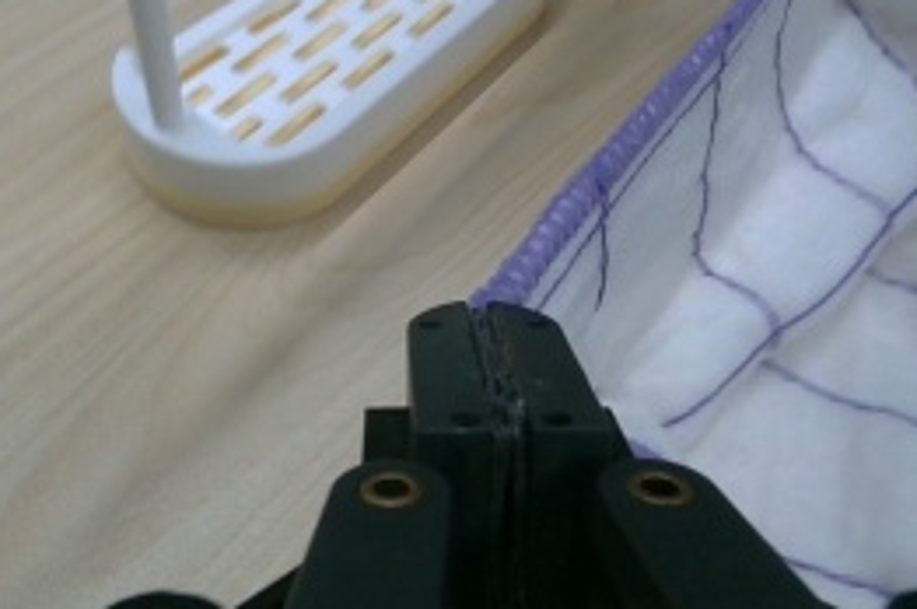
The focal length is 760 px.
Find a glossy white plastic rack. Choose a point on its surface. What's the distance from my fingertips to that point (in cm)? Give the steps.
Where the fingertips would meet: pixel (481, 362), depth: about 11.4 cm
Glossy white plastic rack: pixel (271, 99), depth: about 20.8 cm
Forward = object depth - fingertip depth = 20.8 - 11.4 = 9.4 cm
Right of the fingertips: about -4.9 cm
Down from the fingertips: about -6.6 cm
Total distance = sqrt(forward^2 + right^2 + down^2) = sqrt(9.4^2 + (-4.9)^2 + (-6.6)^2) = 12.5 cm
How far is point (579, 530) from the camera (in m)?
0.077
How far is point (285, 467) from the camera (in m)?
0.165
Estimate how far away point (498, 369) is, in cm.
9.3
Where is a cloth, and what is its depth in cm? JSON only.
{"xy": [834, 264], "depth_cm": 20.5}
